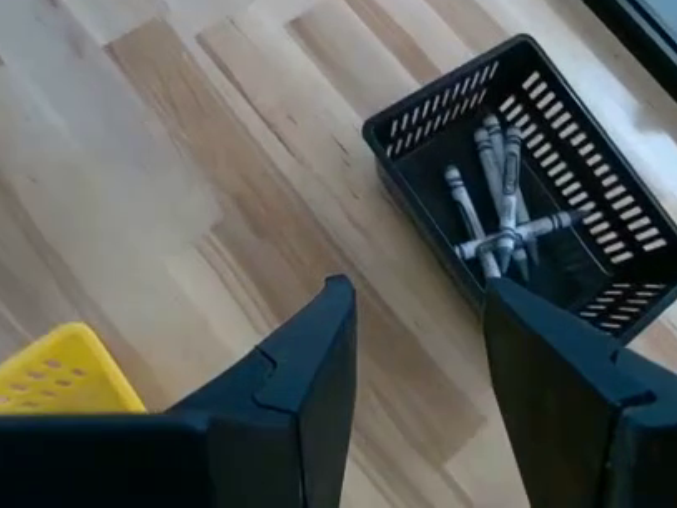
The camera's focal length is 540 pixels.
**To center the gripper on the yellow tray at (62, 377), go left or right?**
left

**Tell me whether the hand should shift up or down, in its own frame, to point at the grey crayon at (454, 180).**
down

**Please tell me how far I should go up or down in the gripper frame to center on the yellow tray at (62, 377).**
down 89 millimeters

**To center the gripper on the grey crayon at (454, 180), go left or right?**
right

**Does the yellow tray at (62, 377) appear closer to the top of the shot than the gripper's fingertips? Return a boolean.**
false

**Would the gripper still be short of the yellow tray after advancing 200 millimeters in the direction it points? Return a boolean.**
false

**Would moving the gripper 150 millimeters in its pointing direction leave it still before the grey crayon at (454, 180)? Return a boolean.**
true

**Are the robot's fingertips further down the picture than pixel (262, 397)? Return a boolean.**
false

